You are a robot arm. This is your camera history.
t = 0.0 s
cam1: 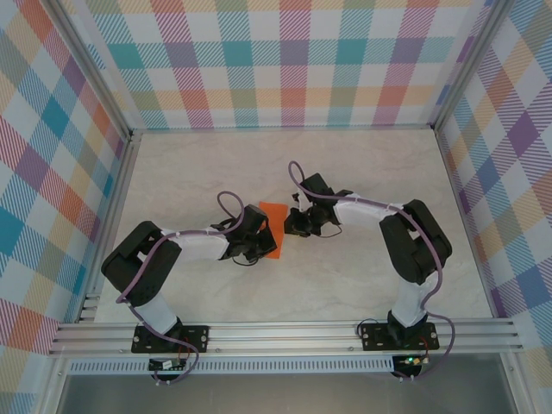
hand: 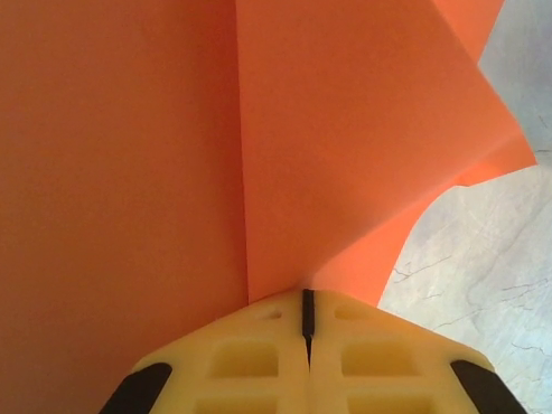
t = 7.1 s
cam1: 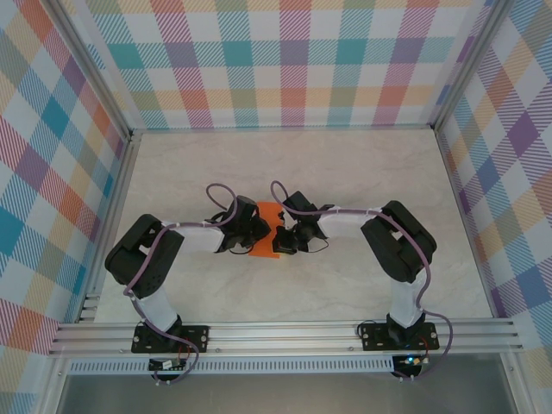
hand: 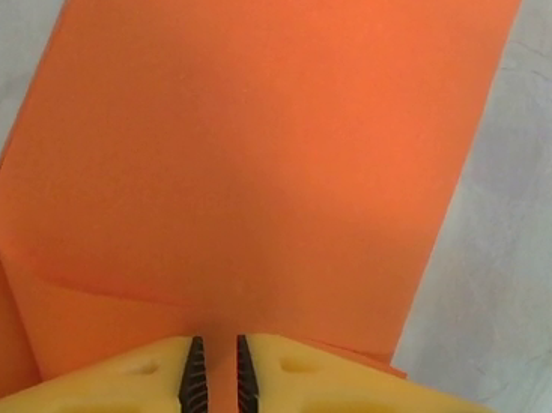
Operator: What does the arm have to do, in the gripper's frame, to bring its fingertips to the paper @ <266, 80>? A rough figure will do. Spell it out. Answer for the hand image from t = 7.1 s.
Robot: Right by one centimetre, up by four centimetres and forward by two centimetres
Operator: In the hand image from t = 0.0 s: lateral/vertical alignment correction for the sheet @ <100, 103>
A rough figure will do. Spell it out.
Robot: Left by three centimetres and up by five centimetres
